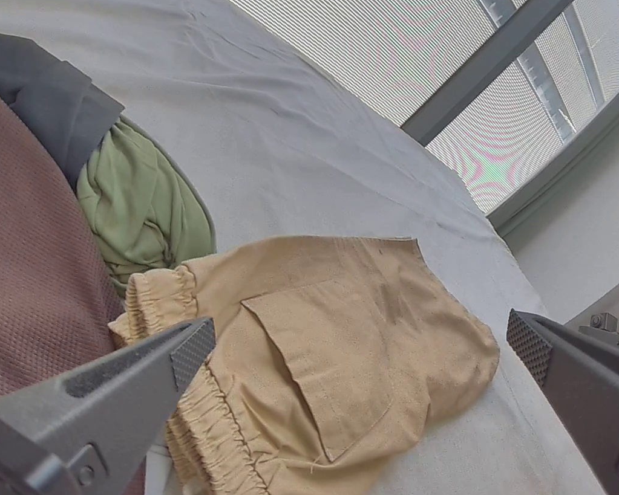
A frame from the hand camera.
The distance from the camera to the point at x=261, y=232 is 327 mm.
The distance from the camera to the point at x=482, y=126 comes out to 1401 mm.
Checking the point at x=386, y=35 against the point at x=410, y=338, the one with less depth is the point at x=410, y=338.
